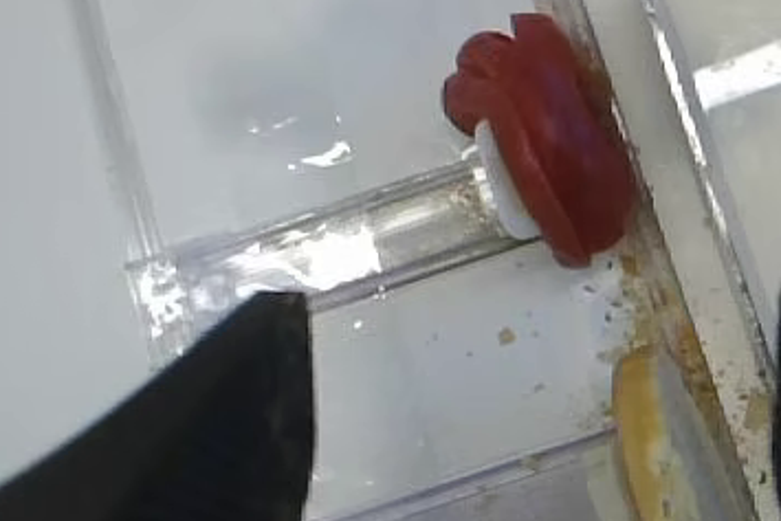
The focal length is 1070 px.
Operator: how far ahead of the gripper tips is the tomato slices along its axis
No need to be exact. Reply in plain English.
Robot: That'd be 198 millimetres.
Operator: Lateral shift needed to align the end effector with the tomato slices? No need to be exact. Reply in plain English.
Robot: Approximately 4 millimetres to the right.
